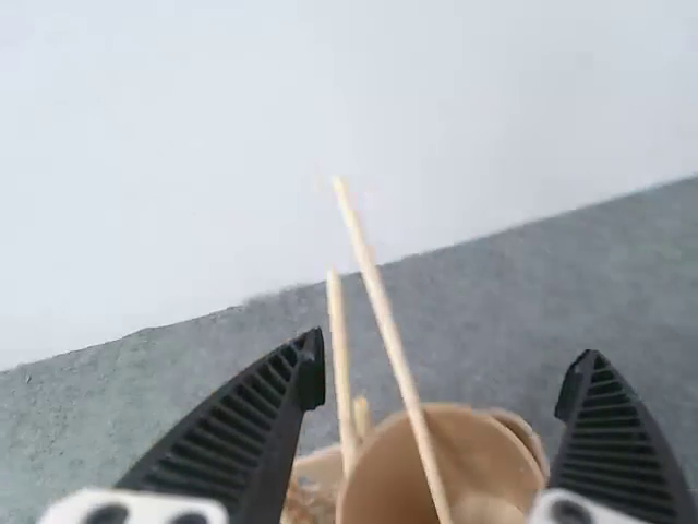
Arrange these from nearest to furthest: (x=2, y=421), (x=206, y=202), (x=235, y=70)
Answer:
(x=235, y=70) < (x=206, y=202) < (x=2, y=421)

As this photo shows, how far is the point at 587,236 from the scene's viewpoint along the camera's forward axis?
0.455m

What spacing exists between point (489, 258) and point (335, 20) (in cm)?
25.6

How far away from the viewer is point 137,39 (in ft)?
1.071

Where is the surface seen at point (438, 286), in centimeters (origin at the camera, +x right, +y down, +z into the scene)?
(7.6, 2.3, 47.2)

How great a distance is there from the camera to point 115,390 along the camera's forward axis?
0.527 metres

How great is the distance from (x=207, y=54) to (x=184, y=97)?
0.038 m

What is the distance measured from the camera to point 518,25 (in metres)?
0.349

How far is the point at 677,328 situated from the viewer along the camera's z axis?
14.57 inches

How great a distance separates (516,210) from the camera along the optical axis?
477 millimetres

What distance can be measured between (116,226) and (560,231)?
405mm

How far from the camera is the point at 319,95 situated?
14.44 inches

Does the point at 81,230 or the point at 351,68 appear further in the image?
the point at 81,230

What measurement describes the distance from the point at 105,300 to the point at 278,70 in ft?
0.994

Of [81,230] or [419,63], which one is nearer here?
[419,63]

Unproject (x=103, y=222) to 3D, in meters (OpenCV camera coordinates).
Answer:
(-0.222, -0.035, 0.427)

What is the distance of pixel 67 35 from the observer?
320 mm

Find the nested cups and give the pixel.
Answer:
(480, 471)
